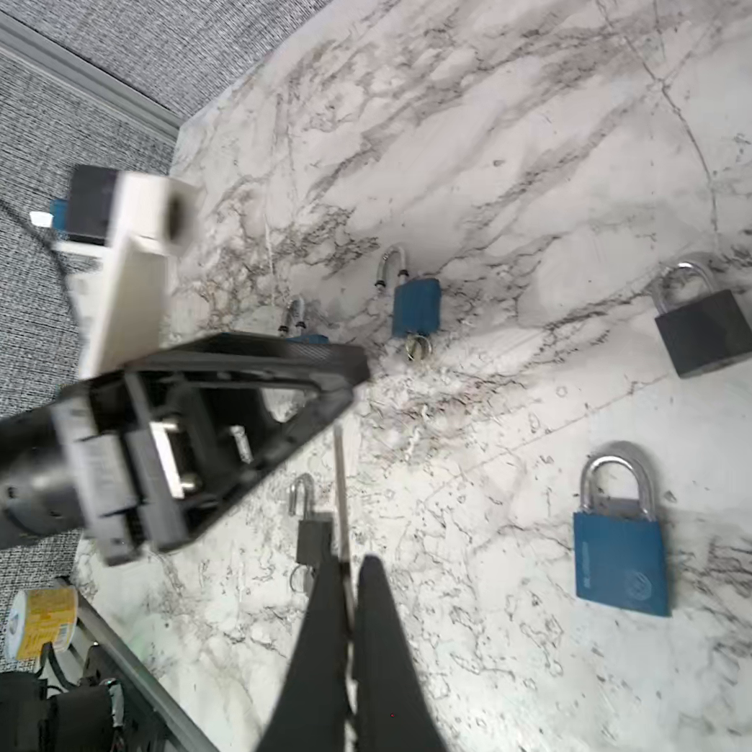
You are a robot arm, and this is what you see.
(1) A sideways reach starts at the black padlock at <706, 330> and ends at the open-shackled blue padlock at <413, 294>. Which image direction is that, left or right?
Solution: left
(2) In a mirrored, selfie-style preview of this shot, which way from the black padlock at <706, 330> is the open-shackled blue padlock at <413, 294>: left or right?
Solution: right
